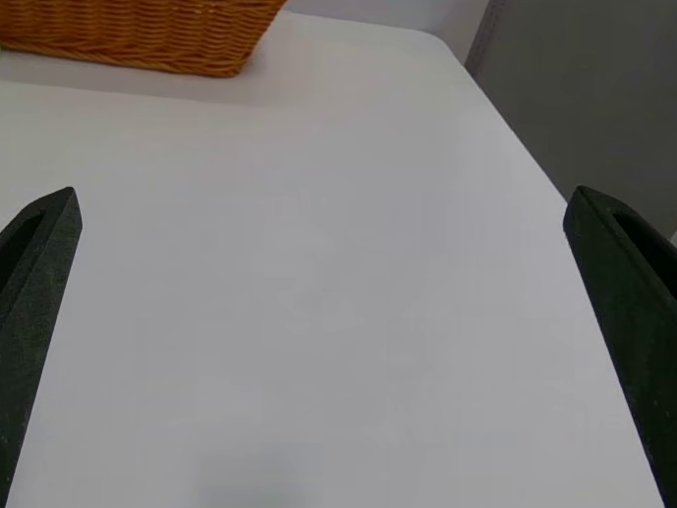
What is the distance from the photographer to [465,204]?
0.44 meters

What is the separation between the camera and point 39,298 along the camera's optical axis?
94 mm

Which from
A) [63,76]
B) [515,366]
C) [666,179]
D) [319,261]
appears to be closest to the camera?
[515,366]

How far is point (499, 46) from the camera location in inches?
29.42

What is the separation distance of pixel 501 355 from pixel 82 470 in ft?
0.69

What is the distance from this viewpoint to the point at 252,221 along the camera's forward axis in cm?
37.0

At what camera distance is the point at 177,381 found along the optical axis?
0.893 ft

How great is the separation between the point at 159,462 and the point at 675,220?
864 mm

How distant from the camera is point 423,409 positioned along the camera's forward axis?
297 millimetres

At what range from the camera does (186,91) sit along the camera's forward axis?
0.47m

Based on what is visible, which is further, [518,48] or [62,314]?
[518,48]

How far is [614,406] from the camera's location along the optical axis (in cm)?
33.1

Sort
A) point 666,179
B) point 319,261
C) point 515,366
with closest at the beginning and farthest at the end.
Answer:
point 515,366 < point 319,261 < point 666,179

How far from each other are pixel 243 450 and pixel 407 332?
0.368 feet

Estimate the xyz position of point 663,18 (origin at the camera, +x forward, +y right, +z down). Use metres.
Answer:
(0.751, 0.362, -0.266)

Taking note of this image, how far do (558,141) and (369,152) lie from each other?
0.47 metres

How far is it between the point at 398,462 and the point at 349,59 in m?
0.41

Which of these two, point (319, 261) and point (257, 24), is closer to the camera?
point (319, 261)

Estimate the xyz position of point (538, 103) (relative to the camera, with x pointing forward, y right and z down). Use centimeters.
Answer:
(80.6, 24.2, -18.5)

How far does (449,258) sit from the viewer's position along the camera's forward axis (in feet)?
1.27

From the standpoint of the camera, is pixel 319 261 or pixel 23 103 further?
pixel 23 103

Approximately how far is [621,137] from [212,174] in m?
0.63

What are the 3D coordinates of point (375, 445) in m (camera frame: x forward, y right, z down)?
(0.276, 0.015, 0.081)
